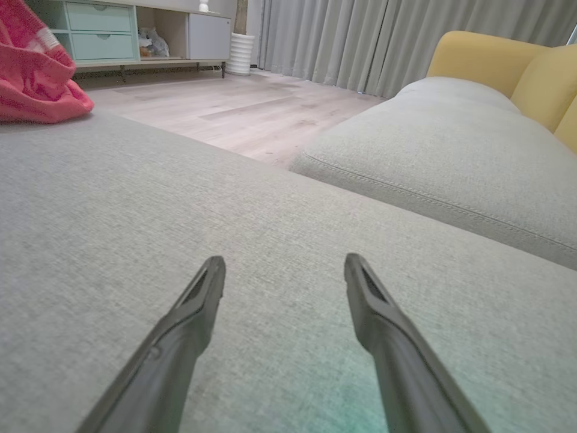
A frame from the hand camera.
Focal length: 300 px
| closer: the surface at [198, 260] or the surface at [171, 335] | surface at [171, 335] |
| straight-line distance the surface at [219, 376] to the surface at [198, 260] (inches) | 2.5 |
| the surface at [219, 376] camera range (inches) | 3.9 |
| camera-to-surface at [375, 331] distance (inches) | 3.0 |
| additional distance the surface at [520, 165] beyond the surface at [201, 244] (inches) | 12.3 |
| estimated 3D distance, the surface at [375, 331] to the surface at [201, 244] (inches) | 4.3 |
